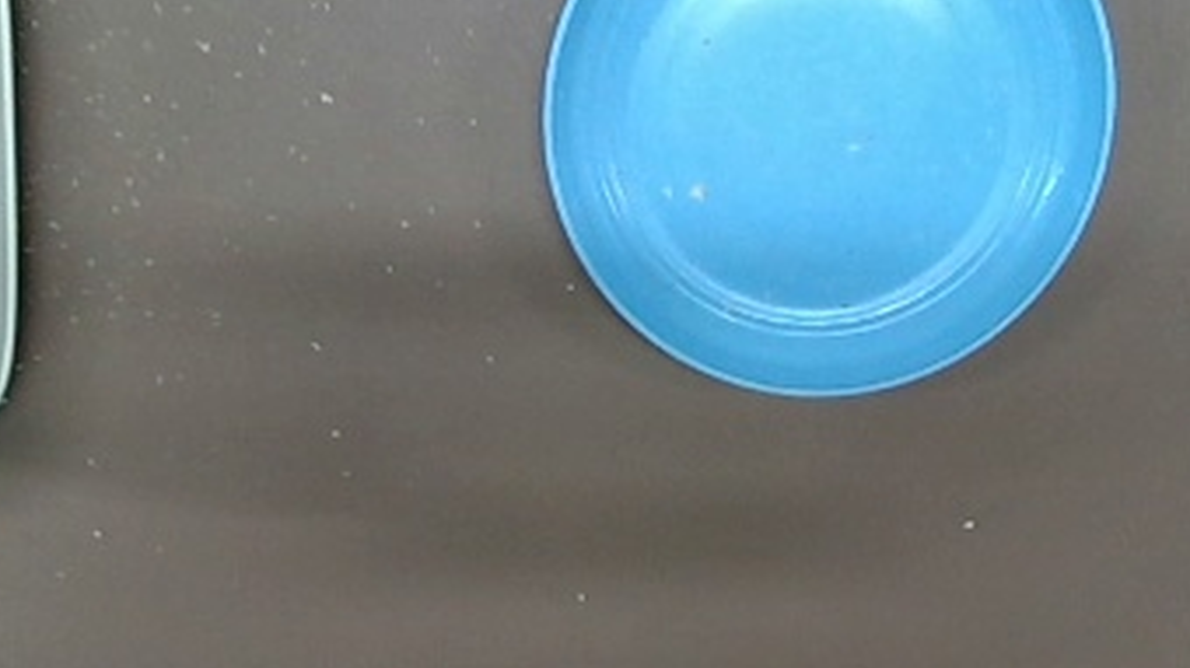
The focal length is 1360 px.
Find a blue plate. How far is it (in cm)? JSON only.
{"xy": [831, 78], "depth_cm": 48.4}
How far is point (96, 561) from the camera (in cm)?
55.5
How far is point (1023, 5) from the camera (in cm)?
46.8
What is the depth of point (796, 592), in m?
0.562
